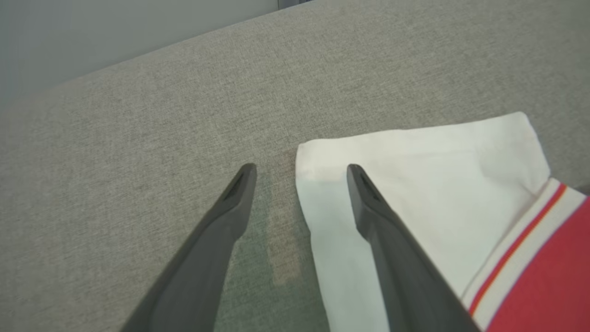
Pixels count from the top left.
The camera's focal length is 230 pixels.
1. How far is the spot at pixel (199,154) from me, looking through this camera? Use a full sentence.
Seen from the camera, the spot at pixel (199,154) lies at a depth of 0.134 meters.
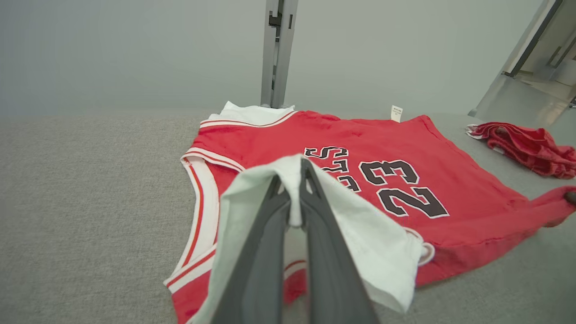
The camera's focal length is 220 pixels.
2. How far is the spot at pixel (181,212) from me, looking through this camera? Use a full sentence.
Seen from the camera, the spot at pixel (181,212) lies at a depth of 0.206 meters.
